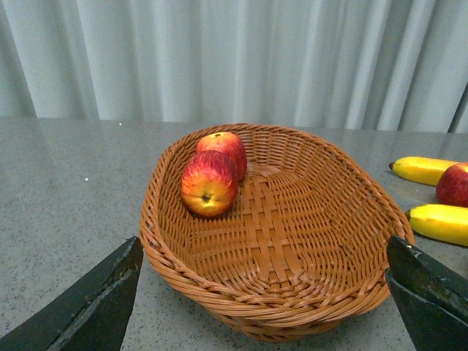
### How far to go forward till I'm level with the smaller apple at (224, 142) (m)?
0.271

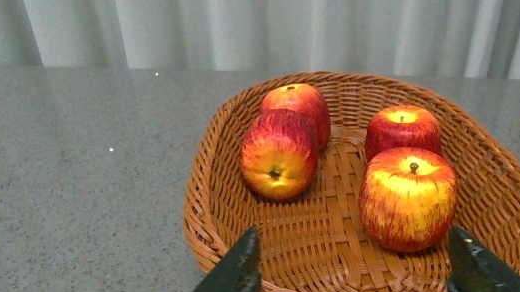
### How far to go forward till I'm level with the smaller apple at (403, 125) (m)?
0.221

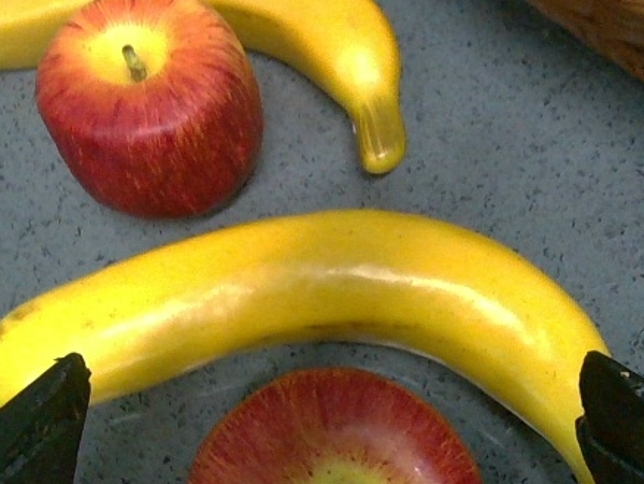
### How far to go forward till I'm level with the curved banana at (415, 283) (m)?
0.055

